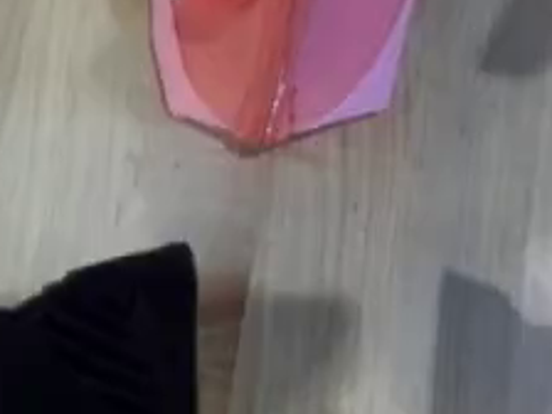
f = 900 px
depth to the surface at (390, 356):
0.302 metres
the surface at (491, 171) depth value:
0.320 metres
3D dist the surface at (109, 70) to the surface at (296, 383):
0.123 metres
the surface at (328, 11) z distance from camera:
0.251 metres
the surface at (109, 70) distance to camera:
0.306 metres
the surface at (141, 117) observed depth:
0.305 metres
